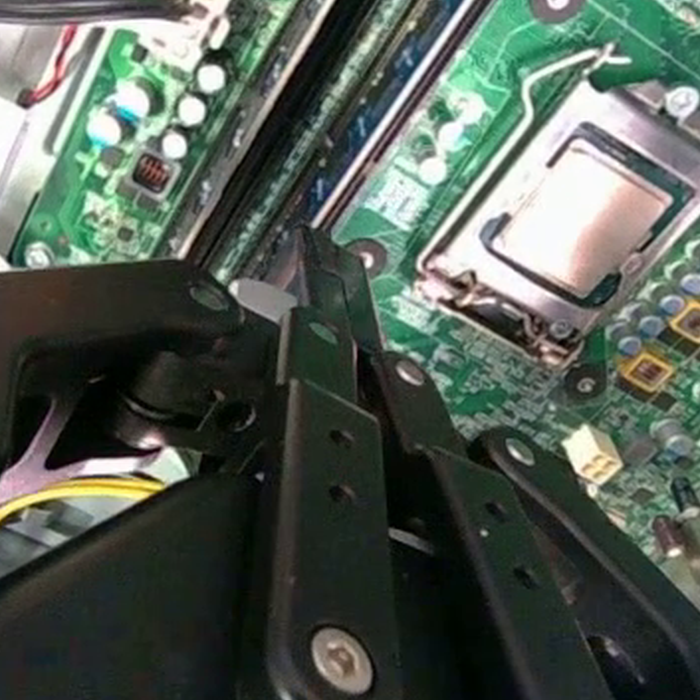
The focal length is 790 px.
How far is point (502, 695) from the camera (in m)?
0.07
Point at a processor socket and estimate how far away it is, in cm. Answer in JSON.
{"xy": [558, 234], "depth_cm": 19.2}
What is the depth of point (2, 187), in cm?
20.7
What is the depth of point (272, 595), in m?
0.07
